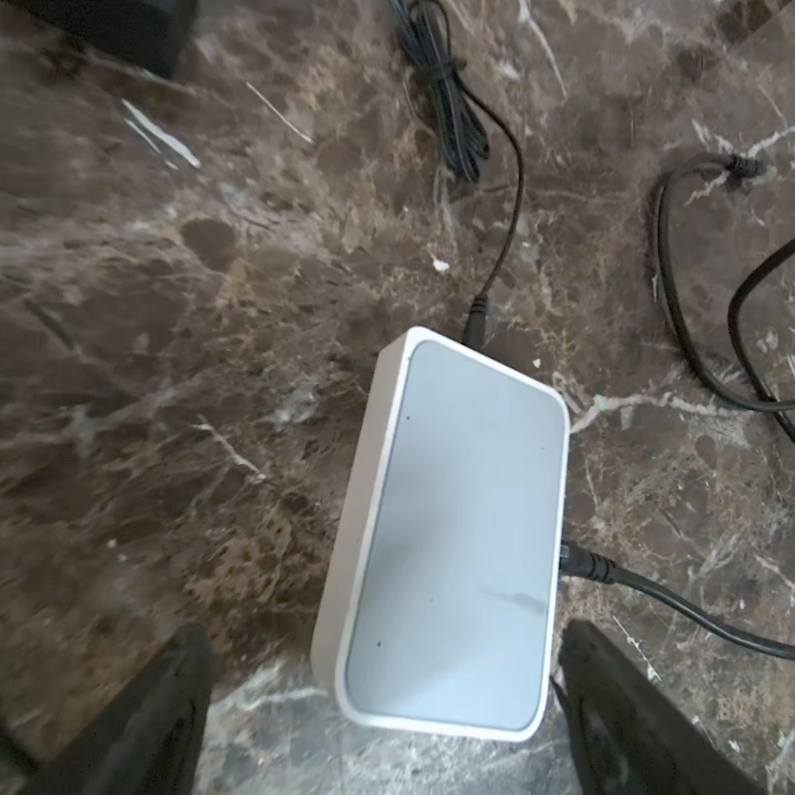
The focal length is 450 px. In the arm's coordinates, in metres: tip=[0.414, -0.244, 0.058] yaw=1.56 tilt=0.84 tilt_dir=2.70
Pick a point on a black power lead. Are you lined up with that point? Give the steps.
Black power lead: pixel (424, 34)
Spot straight below the gripper: (340, 631)
Offset right in the image ≈ 0.034 m
Offset up in the image ≈ 0.211 m
Image right, in the arm's axes = (cos(yaw), sin(yaw)) = (cos(1.56), sin(1.56)) = (0.011, 1.000)
Image up, in the arm's axes = (-sin(yaw), cos(yaw)) = (-1.000, 0.011)
Move = offset right · image right + offset up · image up = 0.034 · (0.011, 1.000) + 0.211 · (-1.000, 0.011) = (-0.211, 0.036) m
New position = tip + move = (0.414, -0.244) + (-0.211, 0.036) = (0.203, -0.208) m
Distance to move = √((-0.211)² + 0.036²) = 0.214 m
Lined up (within 0.02 m)? 0.214 ≥ 0.02, so no
